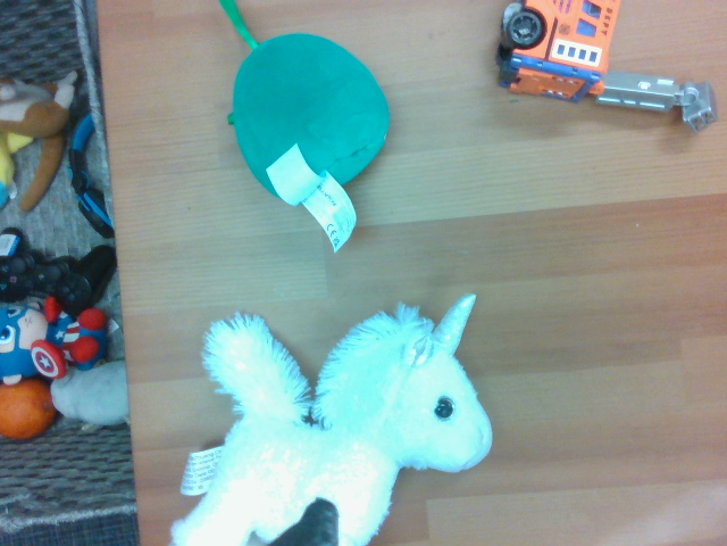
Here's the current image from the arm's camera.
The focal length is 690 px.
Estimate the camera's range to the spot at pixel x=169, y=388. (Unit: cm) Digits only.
43.0
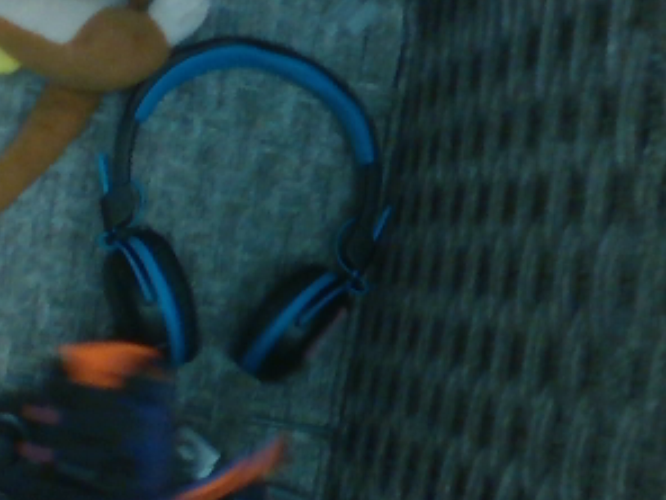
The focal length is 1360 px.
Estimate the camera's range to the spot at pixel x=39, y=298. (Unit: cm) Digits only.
43.4
